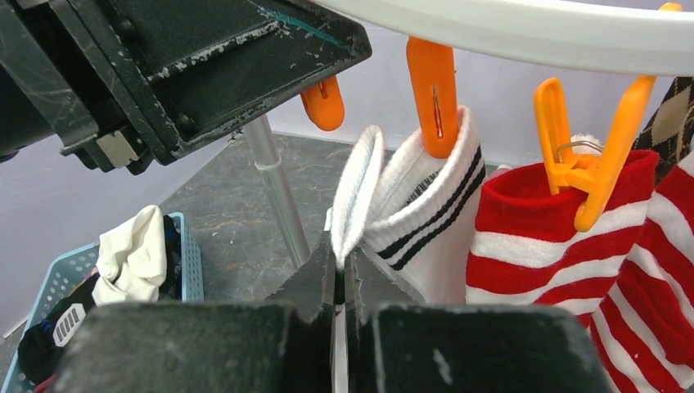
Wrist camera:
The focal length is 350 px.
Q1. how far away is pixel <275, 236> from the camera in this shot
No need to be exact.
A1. 24 inches

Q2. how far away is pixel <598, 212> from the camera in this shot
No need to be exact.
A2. 5 inches

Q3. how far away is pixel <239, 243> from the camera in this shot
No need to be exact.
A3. 24 inches

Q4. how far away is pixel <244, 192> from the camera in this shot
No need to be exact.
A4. 29 inches

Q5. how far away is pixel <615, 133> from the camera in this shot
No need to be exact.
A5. 4 inches

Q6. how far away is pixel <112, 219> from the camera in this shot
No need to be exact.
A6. 29 inches

